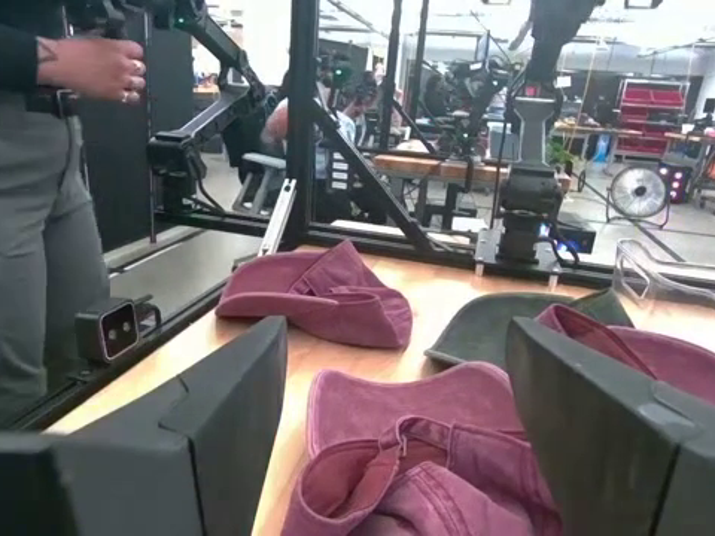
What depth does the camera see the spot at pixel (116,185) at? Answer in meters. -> 2.672 meters.
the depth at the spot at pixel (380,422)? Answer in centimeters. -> 37.1 centimeters.
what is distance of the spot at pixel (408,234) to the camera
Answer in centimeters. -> 77.9 centimeters.
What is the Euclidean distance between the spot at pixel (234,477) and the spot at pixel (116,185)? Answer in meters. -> 2.964 meters.
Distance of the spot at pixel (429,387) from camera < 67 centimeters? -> Yes.
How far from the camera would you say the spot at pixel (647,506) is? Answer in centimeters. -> 6.2 centimeters.
